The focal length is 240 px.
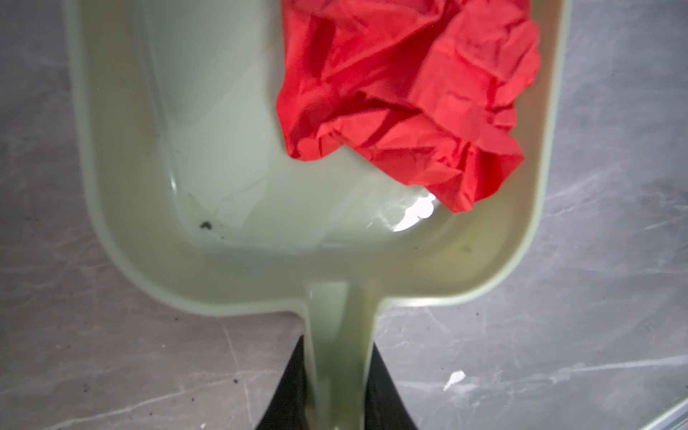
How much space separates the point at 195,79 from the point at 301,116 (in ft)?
0.118

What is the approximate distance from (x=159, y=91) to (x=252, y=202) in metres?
0.042

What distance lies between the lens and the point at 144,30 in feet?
0.232

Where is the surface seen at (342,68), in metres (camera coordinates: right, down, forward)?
(0.002, -0.035, 0.063)

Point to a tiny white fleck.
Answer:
(454,380)

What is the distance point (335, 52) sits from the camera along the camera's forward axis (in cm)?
6.2

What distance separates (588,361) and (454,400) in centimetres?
7.4

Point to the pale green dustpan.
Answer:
(123, 208)

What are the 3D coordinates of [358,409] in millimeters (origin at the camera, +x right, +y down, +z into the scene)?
(7, 54, 70)

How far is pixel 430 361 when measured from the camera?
4.71 inches

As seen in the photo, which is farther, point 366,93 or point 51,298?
point 51,298

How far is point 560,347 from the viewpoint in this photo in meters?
0.124

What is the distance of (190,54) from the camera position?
74mm

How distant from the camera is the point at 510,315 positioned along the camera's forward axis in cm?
11.6

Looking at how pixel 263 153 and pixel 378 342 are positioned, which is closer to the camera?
pixel 263 153

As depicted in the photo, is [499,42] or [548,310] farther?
[548,310]

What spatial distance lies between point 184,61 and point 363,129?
0.059m

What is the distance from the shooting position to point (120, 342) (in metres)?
0.103

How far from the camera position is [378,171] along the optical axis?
0.086 m
